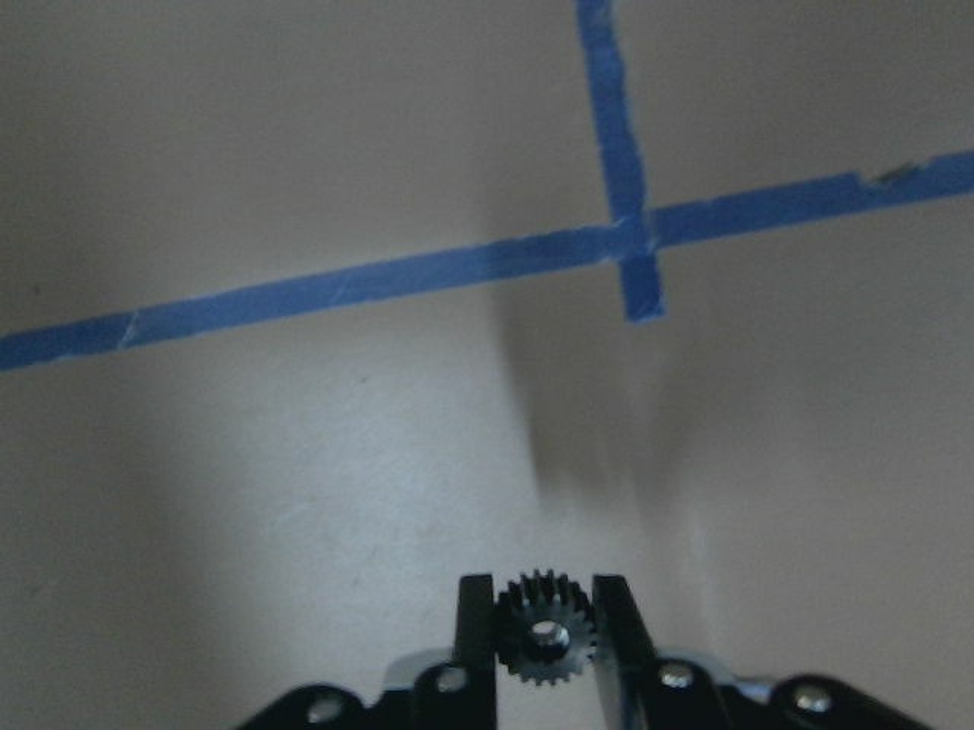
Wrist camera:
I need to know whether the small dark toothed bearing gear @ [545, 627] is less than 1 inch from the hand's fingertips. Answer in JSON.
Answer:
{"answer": true}
